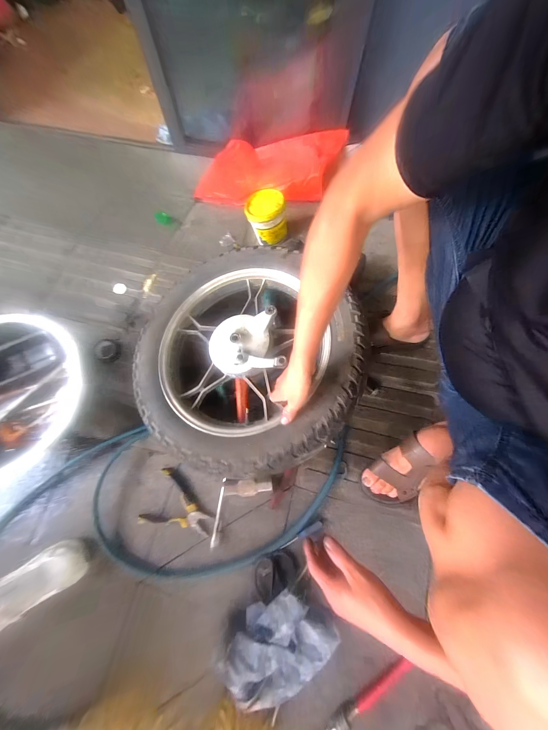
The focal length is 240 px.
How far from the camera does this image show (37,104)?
1208 millimetres

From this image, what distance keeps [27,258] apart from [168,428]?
32.01 inches

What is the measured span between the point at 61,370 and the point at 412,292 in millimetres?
875

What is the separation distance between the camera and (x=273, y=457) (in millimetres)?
455

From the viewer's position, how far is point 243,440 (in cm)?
48.8

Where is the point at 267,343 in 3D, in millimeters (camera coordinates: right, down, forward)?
(-14, -51, 560)

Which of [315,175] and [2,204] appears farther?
[2,204]

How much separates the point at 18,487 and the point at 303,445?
72.5cm

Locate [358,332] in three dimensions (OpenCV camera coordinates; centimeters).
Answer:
(17.4, -6.7, 50.0)

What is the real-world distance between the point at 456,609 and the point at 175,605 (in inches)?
23.80

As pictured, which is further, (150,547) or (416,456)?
(150,547)

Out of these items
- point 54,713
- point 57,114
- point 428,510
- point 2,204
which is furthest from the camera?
point 57,114

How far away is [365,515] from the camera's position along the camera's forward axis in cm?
54.5

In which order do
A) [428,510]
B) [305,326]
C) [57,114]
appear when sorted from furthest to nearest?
[57,114]
[305,326]
[428,510]

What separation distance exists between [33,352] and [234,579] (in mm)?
757

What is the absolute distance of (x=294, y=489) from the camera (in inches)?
22.64

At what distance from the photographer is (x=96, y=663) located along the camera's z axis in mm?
499

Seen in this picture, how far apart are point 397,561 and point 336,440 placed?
0.26 metres

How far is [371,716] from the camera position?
436mm

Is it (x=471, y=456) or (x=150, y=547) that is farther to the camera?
(x=150, y=547)

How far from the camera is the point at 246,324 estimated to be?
1.890 feet

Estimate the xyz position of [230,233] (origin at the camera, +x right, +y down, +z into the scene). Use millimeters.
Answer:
(-153, -462, 853)

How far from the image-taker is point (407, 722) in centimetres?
43.7
